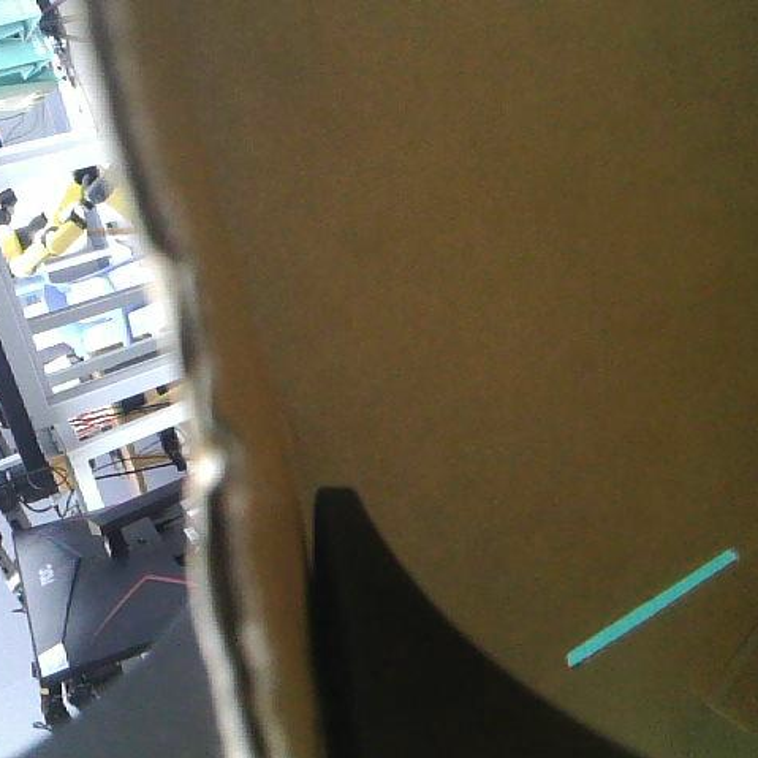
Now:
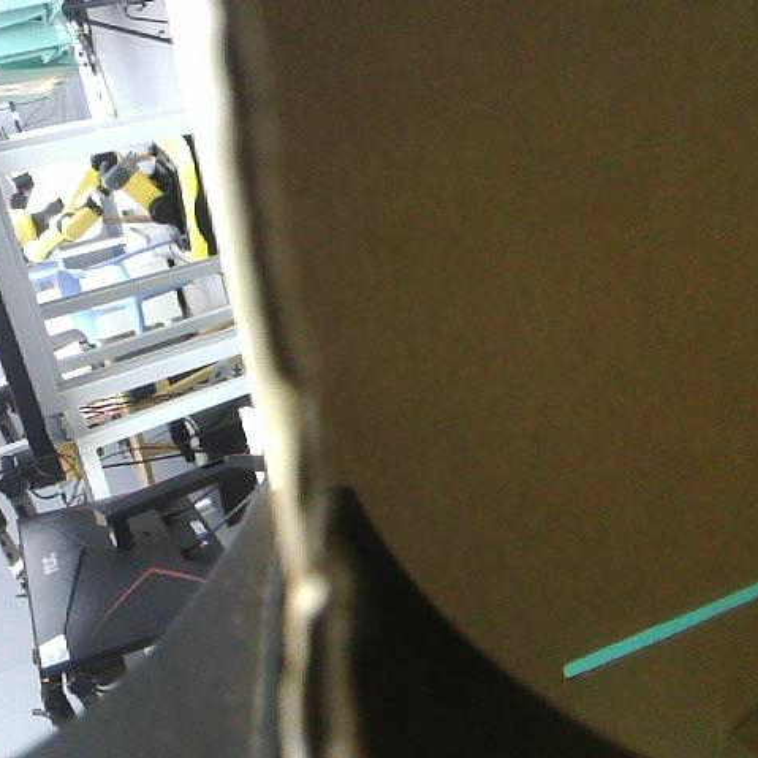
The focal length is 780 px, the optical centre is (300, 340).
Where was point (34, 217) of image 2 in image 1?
[18, 233]
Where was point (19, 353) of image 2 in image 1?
[8, 368]
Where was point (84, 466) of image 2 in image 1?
[77, 478]
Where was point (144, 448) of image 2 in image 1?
[136, 458]
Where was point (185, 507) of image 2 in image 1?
[178, 514]
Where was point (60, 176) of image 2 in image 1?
[43, 191]
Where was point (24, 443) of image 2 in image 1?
[16, 458]
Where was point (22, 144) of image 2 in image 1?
[4, 161]
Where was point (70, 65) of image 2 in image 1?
[49, 80]
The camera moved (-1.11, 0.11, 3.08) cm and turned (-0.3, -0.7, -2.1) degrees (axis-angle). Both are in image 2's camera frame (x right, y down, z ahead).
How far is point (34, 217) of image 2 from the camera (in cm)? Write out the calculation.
Same point in image 1: (18, 233)
Lens distortion: small
Corrected for the turn = (18, 233) rotated by (0.3, 0.7, 2.1) degrees = (33, 219)
Disparity in y = 219 - 217 = 2 px, too small to triangulate
Depth by eye ≈ 462.2 cm
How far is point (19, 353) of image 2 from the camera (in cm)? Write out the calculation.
Same point in image 1: (8, 368)
Lens distortion: small
Corrected for the turn = (8, 368) rotated by (0.3, 0.7, 2.1) degrees = (18, 353)
Disparity in x = 18 - 19 = -1 px, too small to triangulate
Depth by eye ≈ 214.7 cm
